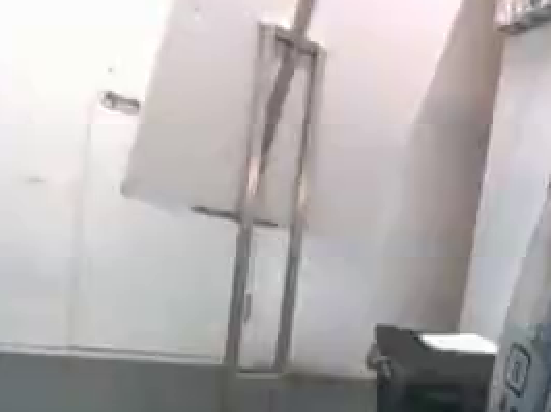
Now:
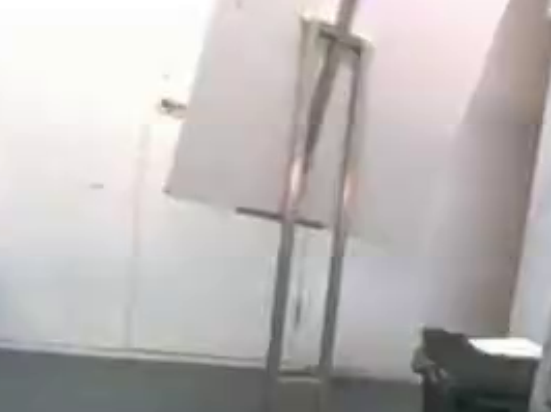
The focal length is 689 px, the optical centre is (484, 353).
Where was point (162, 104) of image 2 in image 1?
[106, 97]
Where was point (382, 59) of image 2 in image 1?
[336, 62]
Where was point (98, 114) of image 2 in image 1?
[38, 107]
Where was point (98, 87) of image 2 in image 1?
[38, 80]
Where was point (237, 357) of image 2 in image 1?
[187, 354]
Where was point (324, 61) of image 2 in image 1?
[280, 64]
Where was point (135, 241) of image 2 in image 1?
[79, 237]
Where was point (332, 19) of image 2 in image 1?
[288, 25]
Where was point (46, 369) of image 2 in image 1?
out of view
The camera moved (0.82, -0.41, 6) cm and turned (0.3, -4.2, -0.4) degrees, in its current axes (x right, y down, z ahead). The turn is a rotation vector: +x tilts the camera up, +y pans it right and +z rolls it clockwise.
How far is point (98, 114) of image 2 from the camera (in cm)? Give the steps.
Match in image 1: (38, 107)
Lens distortion: too large to triangulate
Depth by eye ≈ 297.3 cm
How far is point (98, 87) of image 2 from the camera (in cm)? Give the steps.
Match in image 1: (38, 80)
Lens distortion: too large to triangulate
Depth by eye ≈ 296.1 cm
